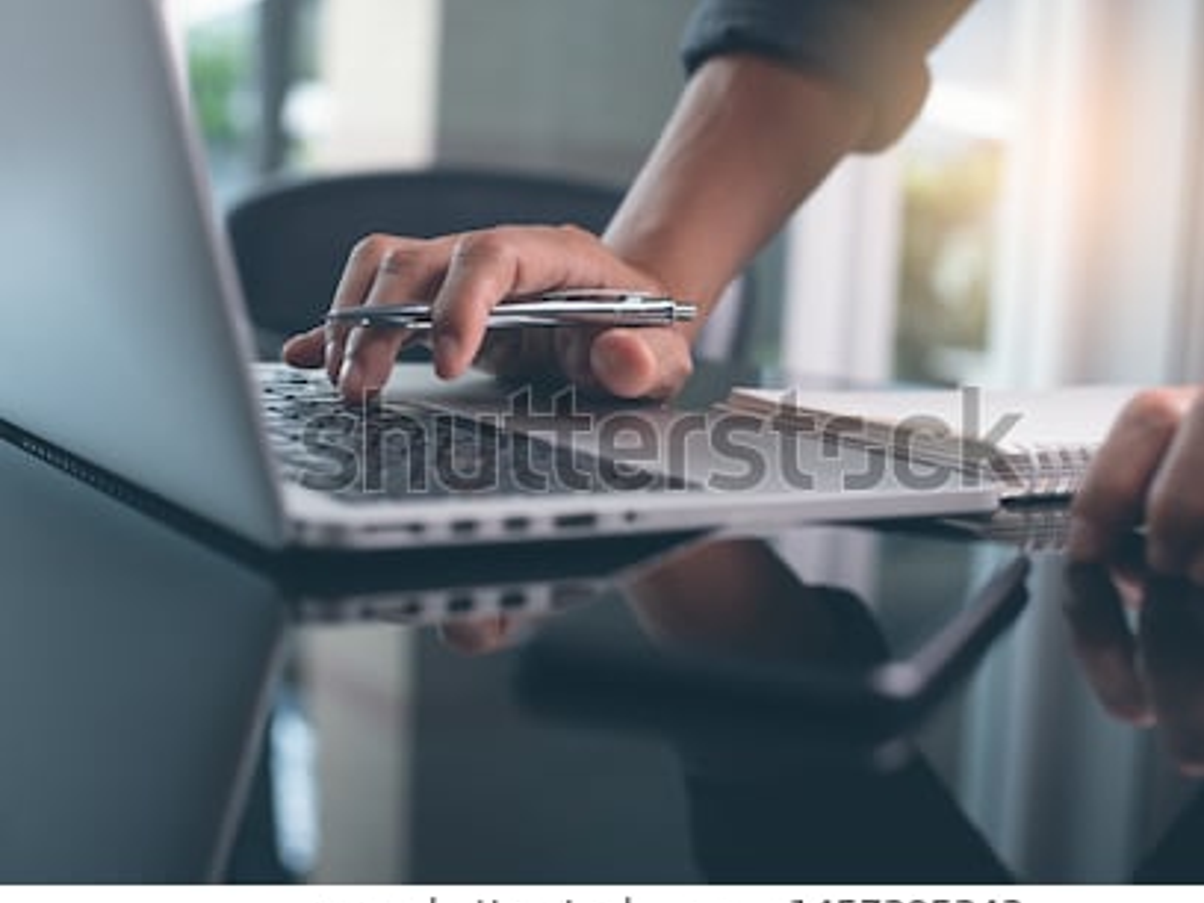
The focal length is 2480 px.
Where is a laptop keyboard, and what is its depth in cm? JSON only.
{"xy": [423, 450], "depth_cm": 88.2}
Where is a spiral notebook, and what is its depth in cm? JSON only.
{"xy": [957, 429], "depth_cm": 91.6}
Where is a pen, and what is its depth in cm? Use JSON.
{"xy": [535, 311], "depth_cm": 103.3}
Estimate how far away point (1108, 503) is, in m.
0.818
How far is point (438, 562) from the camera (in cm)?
79.3
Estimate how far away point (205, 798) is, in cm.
63.0
